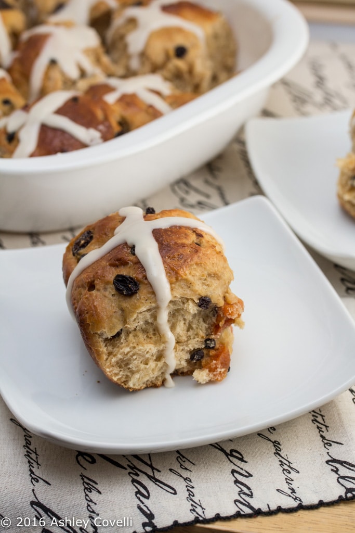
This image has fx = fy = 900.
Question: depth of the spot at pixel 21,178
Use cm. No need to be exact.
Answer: ~39 cm

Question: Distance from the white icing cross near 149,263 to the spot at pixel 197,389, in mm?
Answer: ~51 mm

